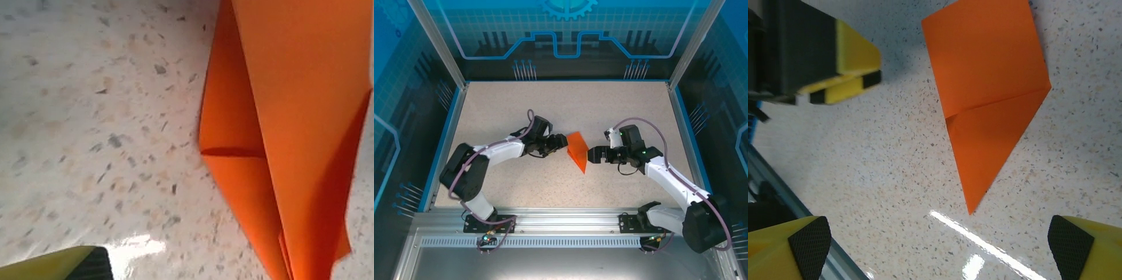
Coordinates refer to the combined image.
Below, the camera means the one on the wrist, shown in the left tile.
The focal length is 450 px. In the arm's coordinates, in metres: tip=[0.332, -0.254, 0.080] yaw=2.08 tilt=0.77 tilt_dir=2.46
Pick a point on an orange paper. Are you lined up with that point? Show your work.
Orange paper: at (301, 95)
Where the gripper would land if lowered vertically: (119, 181)
Error right in the picture ~ 0.049 m
Error up in the picture ~ 0.026 m
Picture right, in the arm's axes = (cos(yaw), sin(yaw)) = (cos(2.08), sin(2.08)) = (-0.487, 0.873)
Picture up, in the arm's axes = (-sin(yaw), cos(yaw)) = (-0.873, -0.487)
Move = error right * picture right + error up * picture up = 0.049 * (-0.487, 0.873) + 0.026 * (-0.873, -0.487) = (-0.047, 0.030) m
Goal = tip + move = (0.332, -0.254) + (-0.047, 0.030) = (0.285, -0.224) m
Length of the move = sqrt((-0.047)**2 + 0.030**2) = 0.056 m
Lined up (within 0.02 m)? 0.056 >= 0.02, so no
